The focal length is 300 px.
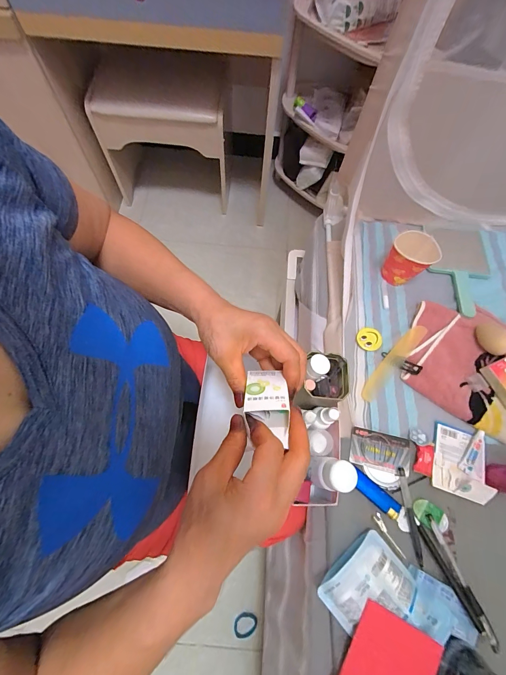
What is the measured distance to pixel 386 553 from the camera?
1.274 feet

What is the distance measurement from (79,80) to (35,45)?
0.12 meters

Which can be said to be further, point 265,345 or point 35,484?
point 265,345

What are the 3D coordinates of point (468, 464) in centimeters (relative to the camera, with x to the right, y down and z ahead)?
(31.8, 18.7, 43.9)

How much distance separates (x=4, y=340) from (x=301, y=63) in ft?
4.02

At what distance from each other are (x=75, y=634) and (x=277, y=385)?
10.13 inches

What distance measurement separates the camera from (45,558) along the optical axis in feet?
0.61

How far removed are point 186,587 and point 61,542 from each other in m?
0.09

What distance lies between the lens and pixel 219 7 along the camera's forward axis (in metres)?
0.64

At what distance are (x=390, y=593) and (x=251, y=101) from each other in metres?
1.46

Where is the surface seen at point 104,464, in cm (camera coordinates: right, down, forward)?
(-11.2, 9.6, 22.5)

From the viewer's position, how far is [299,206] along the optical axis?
4.259 feet

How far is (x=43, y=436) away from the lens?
0.632ft

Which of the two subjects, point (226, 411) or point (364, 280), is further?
point (364, 280)

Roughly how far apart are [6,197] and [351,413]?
48.0 cm

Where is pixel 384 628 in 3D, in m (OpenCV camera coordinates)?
(0.155, 0.343, 0.351)

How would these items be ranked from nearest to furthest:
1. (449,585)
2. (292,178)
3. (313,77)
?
(449,585) → (313,77) → (292,178)

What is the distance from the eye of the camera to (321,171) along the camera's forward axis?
3.591 feet

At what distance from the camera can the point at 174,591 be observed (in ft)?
0.69

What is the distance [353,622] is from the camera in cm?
36.3

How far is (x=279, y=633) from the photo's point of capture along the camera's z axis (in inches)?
19.12

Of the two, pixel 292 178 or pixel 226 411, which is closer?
pixel 226 411

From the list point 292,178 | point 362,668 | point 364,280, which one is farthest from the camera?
point 292,178
